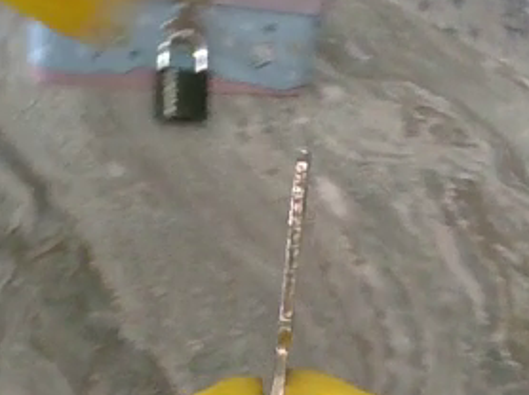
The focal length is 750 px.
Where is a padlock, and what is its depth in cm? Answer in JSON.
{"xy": [179, 88], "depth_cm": 41.6}
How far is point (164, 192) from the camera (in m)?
0.370
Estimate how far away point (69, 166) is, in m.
0.371
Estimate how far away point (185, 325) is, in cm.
30.5
